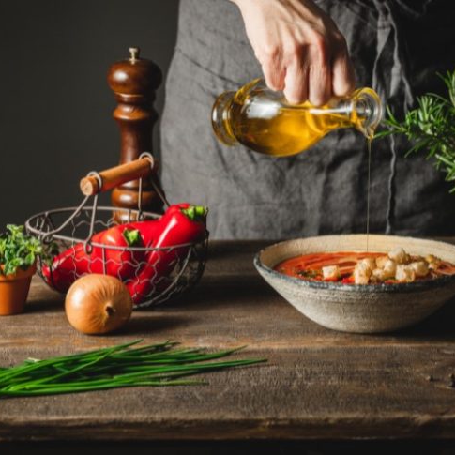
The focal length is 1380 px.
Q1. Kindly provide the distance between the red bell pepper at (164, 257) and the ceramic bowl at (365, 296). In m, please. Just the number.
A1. 0.217

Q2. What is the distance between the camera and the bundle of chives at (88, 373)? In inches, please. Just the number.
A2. 46.4

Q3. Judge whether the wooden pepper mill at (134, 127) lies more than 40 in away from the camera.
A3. yes

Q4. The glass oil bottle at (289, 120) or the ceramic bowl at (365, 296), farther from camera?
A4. glass oil bottle

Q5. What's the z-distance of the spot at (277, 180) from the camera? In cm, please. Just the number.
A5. 180.5

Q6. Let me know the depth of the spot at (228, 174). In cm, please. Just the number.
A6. 182.5

